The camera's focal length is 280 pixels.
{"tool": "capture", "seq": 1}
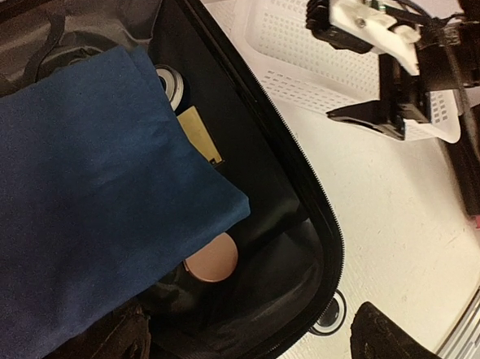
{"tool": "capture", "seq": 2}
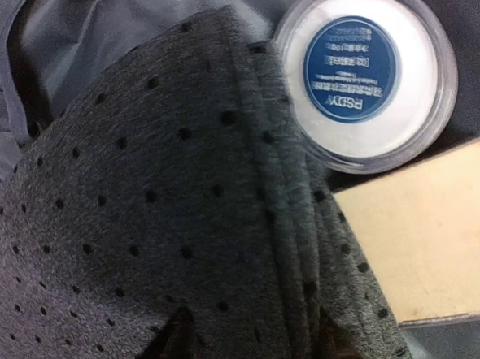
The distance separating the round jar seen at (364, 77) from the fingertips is 9.2 cm.
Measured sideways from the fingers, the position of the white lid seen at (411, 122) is 4.8 cm right.
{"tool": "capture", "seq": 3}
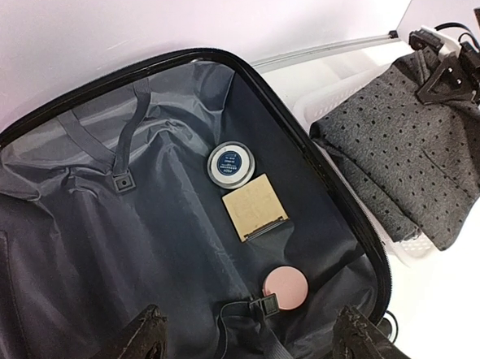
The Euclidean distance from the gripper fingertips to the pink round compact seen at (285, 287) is 24.0 cm.
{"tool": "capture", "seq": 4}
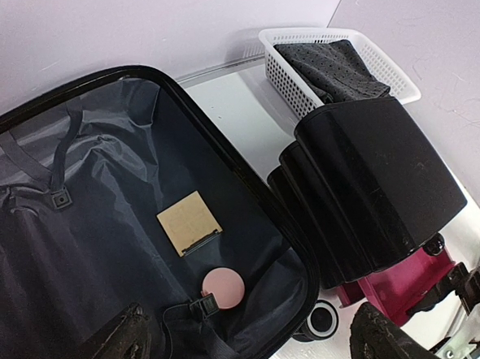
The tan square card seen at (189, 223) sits 28.2 cm from the gripper's fingertips.
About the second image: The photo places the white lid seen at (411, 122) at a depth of 7.2 cm.
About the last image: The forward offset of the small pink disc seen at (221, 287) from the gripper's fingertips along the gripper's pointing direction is 17.7 cm.
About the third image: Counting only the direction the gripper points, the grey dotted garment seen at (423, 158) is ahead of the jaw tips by 20.8 cm.
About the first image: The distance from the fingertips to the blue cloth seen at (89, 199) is 15.5 cm.
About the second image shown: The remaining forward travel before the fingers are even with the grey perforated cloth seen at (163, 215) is 1.1 cm.
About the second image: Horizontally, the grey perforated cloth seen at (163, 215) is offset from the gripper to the left.
